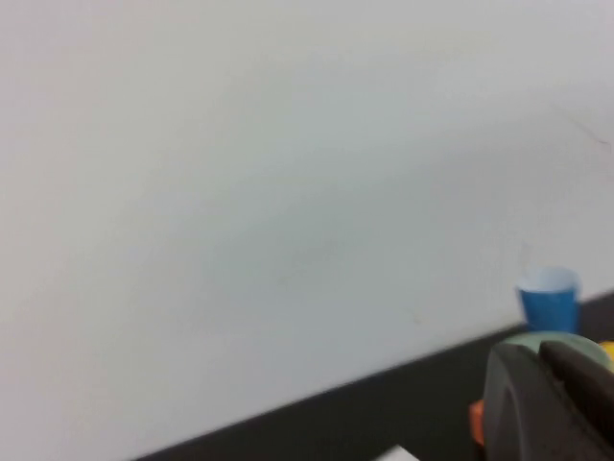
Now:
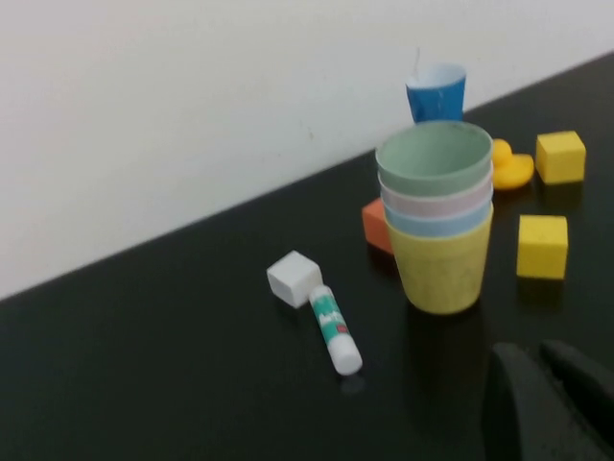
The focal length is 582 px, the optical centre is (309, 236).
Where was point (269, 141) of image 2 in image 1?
[374, 325]
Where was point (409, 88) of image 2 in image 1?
[521, 290]
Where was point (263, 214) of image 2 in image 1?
[365, 399]
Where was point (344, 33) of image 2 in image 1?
[452, 230]
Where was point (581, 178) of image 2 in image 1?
out of view
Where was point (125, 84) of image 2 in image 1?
[251, 270]
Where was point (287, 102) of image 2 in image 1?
[394, 290]
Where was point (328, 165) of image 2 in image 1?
[431, 351]
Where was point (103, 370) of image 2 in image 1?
out of view
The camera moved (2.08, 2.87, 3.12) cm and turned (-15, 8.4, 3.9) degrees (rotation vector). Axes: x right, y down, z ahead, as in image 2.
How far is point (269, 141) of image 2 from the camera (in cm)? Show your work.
Same point in image 1: (374, 325)
Lens distortion: small
Corrected for the turn = (374, 325) rotated by (15, -8.4, -3.9) degrees = (289, 170)
Parallax in y = 170 - 141 = 29 px
Pixels from centre = 170 - 236 = -66 px
Depth = (focal length * move down - pixels from centre * move ahead) / parallax = (582 * 2.87 - (-66) * 3.12) / 29 = (1670.34 - (-205.92)) / 29 = 1876.26 / 29 = 64.7 cm
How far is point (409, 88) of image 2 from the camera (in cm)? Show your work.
Same point in image 1: (521, 290)
Lens distortion: small
Corrected for the turn = (521, 290) rotated by (15, -8.4, -3.9) degrees = (428, 126)
Parallax in y = 126 - 88 = 38 px
Pixels from centre = 126 - 236 = -110 px
Depth = (focal length * move down - pixels from centre * move ahead) / parallax = (582 * 2.87 - (-110) * 3.12) / 38 = (1670.34 - (-343.2)) / 38 = 2013.54 / 38 = 53.0 cm
